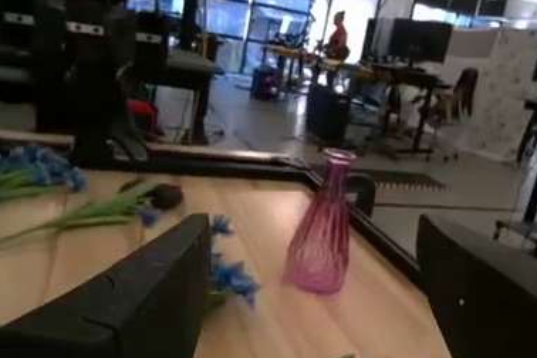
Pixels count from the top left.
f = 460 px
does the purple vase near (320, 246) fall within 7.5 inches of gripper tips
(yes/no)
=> no
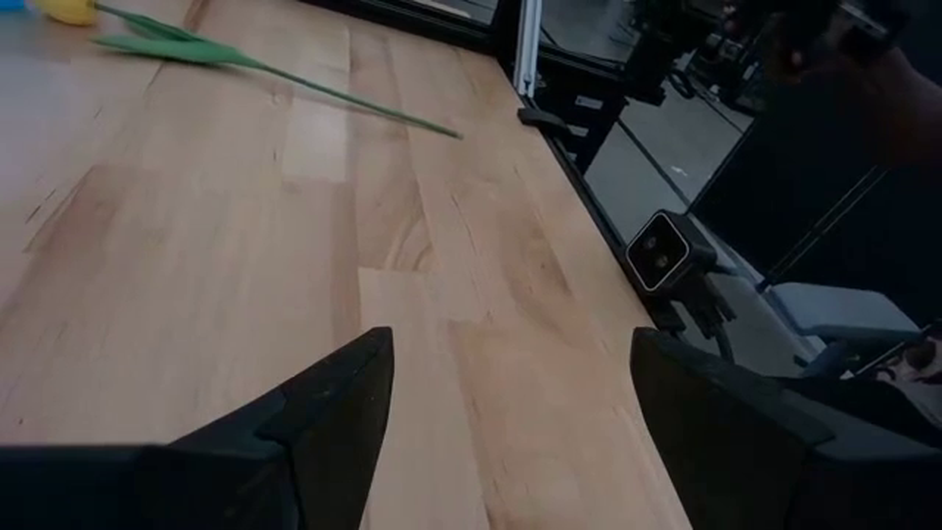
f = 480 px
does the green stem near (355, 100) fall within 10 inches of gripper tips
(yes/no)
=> no
